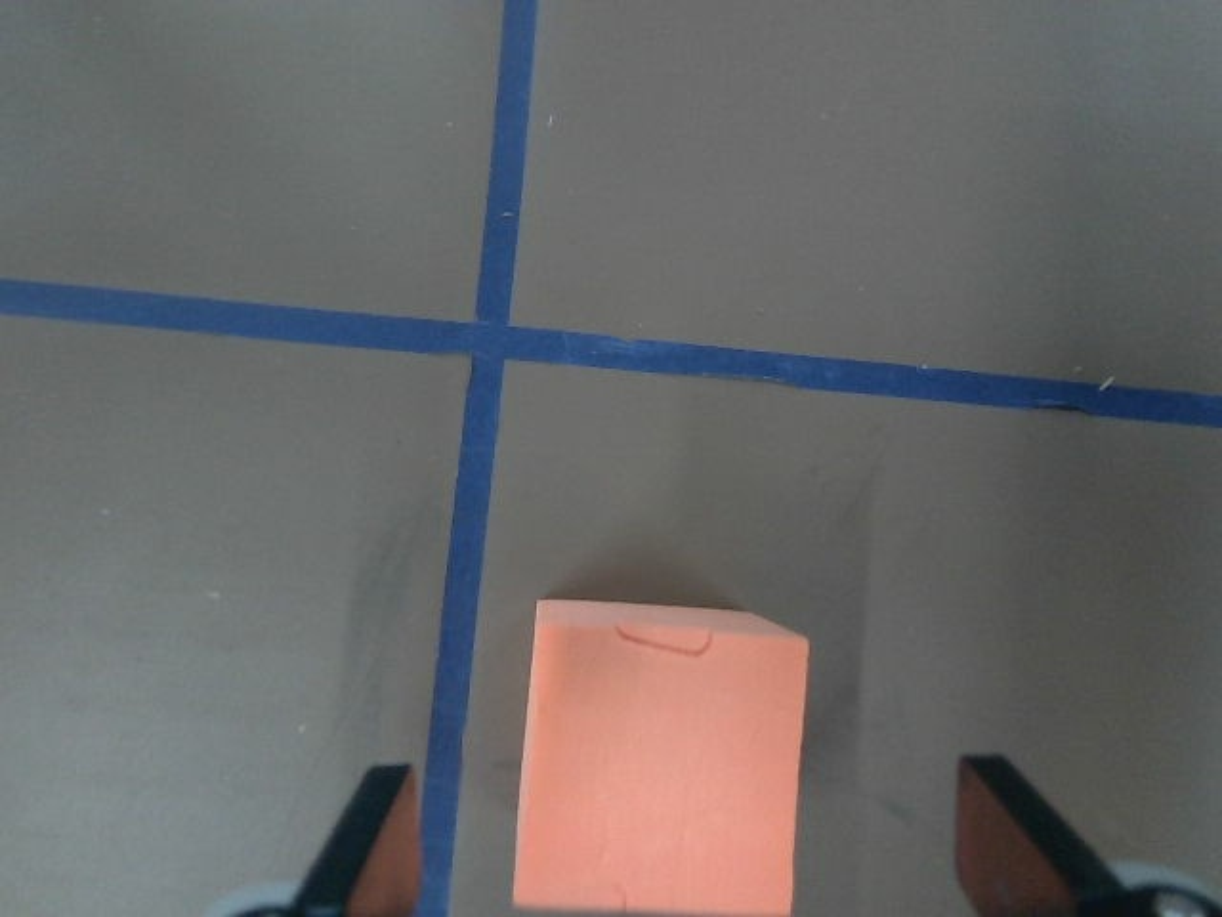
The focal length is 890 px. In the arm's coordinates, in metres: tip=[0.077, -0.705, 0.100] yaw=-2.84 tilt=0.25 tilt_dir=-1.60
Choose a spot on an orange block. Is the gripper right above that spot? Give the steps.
Orange block: pixel (663, 711)
Spot straight below the gripper: (661, 750)
Gap right in the picture ≈ 0.001 m
Gap up in the picture ≈ 0.008 m
Picture right, in the arm's axes = (cos(yaw), sin(yaw)) = (cos(-2.84), sin(-2.84)) = (-0.955, -0.297)
Picture up, in the arm's axes = (-sin(yaw), cos(yaw)) = (0.297, -0.955)
Move = gap right × picture right + gap up × picture up = 0.001 × (-0.955, -0.297) + 0.008 × (0.297, -0.955) = (0.001, -0.008) m
Goal = tip + move = (0.077, -0.705) + (0.001, -0.008) = (0.078, -0.713) m
Length of the move = √(0.001² + (-0.008)²) = 0.008 m
Lined up (within 0.02 m)? 0.008 < 0.02, so yes
